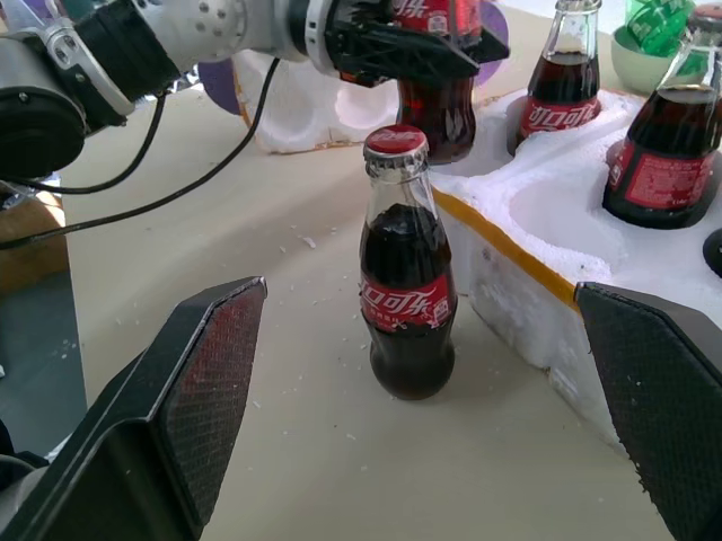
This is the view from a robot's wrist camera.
- Identify the one closer to the camera: the point at (299, 177) or the point at (681, 392).
A: the point at (681, 392) B: the point at (299, 177)
- A
- Identify the one closer to the camera: the point at (190, 238) or the point at (584, 148).
A: the point at (190, 238) B: the point at (584, 148)
- B
- Identify the one closer to the camera: the point at (575, 360) or the point at (457, 221).
A: the point at (575, 360) B: the point at (457, 221)
- A
- The point at (483, 352) is how far from the camera?
A: 24.6 inches B: 12.3 inches
- B
- Can you estimate how far the point at (584, 148) is from the point at (299, 177)?
A: 12.0 inches B: 22.3 inches
- A
- How far is the point at (681, 392) from the point at (575, 360)?
A: 7.3 inches B: 14.7 inches
- A
